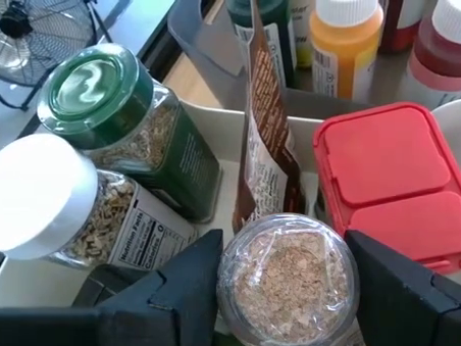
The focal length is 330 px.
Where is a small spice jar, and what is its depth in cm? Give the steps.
Position in the image: (288, 284)
Opposite edges: (217, 287), (358, 287)
Apparent size = 358 - 217 = 141 px
True size ≈ 3.7 cm
Distance from the camera = focal length · true size / apparent size = 330 · 3.7 / 141 = 8.7 cm
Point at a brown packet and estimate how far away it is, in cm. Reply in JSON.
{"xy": [270, 189], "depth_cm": 15.6}
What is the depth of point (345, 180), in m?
0.110
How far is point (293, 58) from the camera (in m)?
0.224
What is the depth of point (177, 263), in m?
0.079
